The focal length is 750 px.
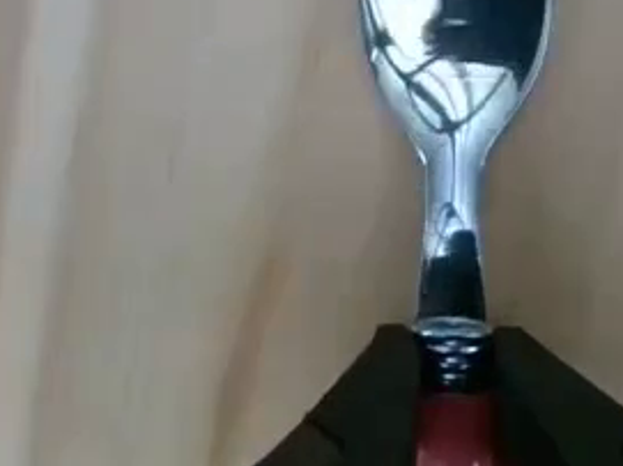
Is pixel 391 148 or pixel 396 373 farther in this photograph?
pixel 391 148

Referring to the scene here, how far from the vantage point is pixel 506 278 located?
110mm

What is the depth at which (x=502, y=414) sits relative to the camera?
8.6cm

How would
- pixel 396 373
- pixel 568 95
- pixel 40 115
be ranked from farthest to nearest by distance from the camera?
pixel 40 115 → pixel 568 95 → pixel 396 373

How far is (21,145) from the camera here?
0.135 meters

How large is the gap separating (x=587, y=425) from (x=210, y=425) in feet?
0.244

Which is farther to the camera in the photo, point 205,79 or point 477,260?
point 205,79

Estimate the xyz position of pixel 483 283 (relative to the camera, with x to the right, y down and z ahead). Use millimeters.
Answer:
(26, 8, 110)

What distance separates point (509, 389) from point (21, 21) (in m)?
0.104

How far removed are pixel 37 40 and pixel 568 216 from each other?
94 millimetres

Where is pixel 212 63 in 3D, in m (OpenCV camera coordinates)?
(-0.016, -0.028, 0.124)

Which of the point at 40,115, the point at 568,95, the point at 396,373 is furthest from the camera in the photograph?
the point at 40,115

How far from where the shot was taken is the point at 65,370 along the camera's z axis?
0.445 feet

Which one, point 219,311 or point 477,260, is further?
point 219,311

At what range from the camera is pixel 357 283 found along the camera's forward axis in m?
0.119

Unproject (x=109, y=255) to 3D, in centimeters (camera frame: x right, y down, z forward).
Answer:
(-3.4, 0.4, 13.2)

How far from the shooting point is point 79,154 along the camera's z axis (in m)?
0.132

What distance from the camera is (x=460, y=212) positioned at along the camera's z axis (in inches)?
4.09

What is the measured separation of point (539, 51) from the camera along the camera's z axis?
0.102 m

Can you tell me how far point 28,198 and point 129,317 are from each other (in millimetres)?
28

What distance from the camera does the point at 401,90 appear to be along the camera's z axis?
106 millimetres

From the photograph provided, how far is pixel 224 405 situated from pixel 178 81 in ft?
0.180
